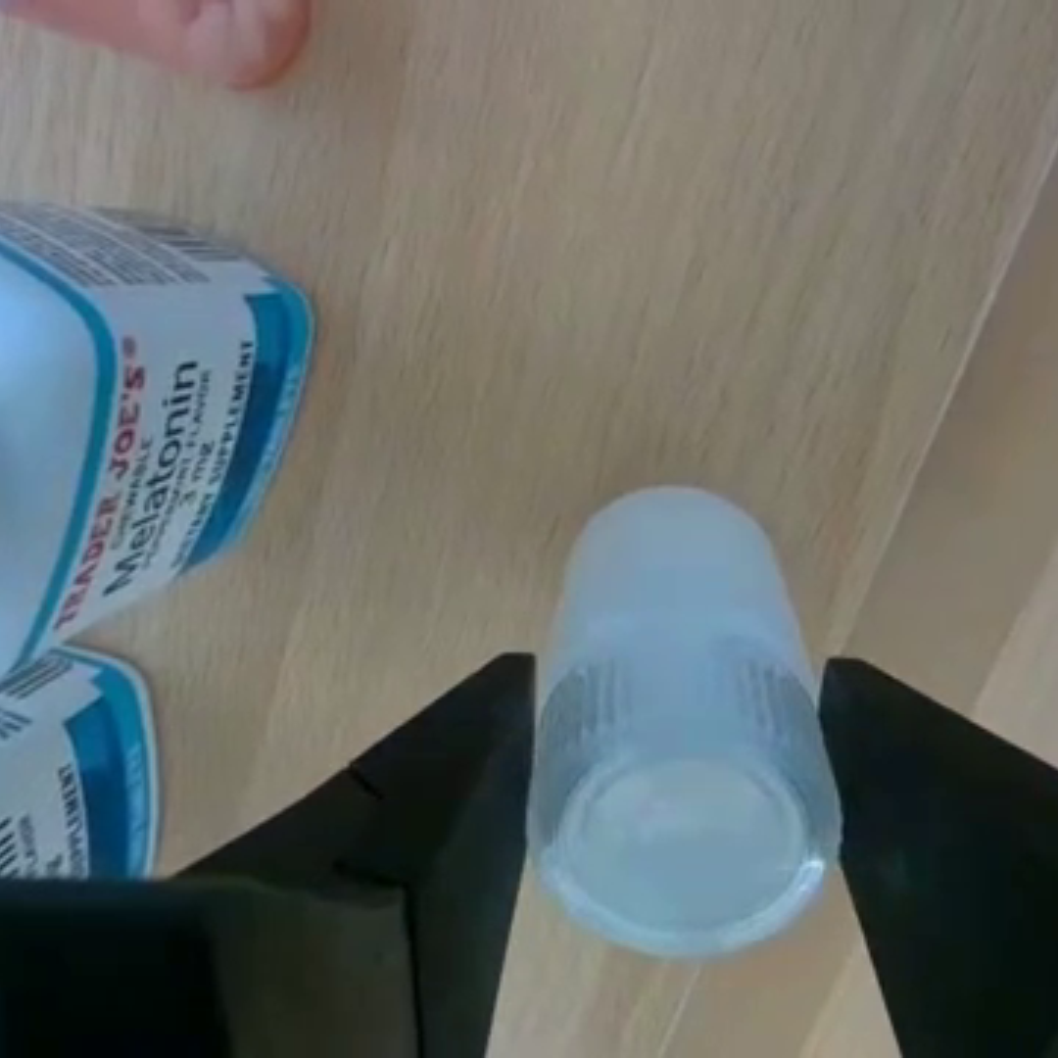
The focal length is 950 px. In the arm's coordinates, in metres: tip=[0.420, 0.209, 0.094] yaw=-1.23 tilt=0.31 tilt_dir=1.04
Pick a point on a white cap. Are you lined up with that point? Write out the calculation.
White cap: at (683, 797)
Spot straight below the gripper: (683, 704)
Offset right in the picture ≈ 0.002 m
Offset up in the picture ≈ -0.002 m
Picture right, in the arm's axes = (cos(yaw), sin(yaw)) = (cos(-1.23), sin(-1.23)) = (0.334, -0.942)
Picture up, in the arm's axes = (-sin(yaw), cos(yaw)) = (0.942, 0.334)
Move = offset right × picture right + offset up × picture up = 0.002 × (0.334, -0.942) + (-0.002) × (0.942, 0.334) = (-0.001, -0.003) m
Target = tip + move = (0.420, 0.209) + (-0.001, -0.003) = (0.419, 0.206) m
Distance to move = √((-0.001)² + (-0.003)²) = 0.003 m
Lined up (within 0.02 m)? 0.003 < 0.02, so yes
